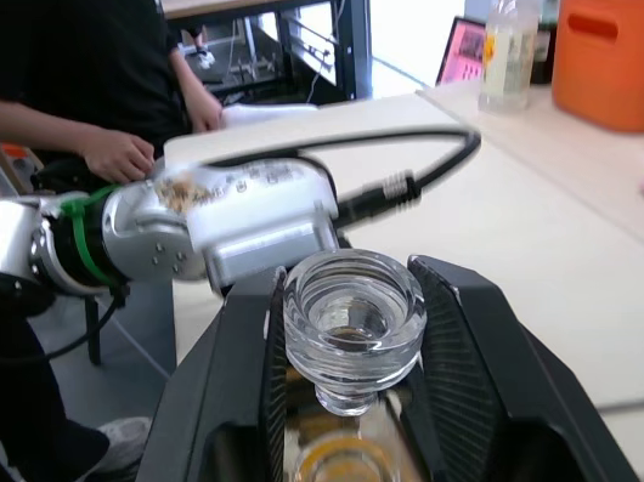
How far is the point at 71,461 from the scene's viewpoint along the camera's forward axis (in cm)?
92.1

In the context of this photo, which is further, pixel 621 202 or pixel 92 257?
pixel 621 202

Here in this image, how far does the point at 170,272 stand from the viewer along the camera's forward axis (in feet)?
0.879

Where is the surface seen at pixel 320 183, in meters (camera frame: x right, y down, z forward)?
(-0.001, -0.017, 0.139)

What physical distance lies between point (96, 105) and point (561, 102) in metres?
0.802

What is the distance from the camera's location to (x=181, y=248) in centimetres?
25.4

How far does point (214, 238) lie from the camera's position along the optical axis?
0.475 ft

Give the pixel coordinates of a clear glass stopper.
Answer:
(354, 312)

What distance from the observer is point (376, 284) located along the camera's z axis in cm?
9.8

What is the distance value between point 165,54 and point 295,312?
42.25 inches

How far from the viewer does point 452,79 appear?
1.188 meters

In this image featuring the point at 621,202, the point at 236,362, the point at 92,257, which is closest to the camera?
the point at 236,362

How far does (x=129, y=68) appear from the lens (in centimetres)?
91.5

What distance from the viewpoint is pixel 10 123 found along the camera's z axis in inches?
31.32

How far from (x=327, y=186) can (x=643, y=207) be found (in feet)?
1.431

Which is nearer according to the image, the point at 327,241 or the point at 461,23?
the point at 327,241

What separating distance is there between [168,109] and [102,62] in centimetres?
17.2

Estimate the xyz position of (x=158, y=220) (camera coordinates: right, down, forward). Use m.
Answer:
(-0.086, -0.011, 0.249)
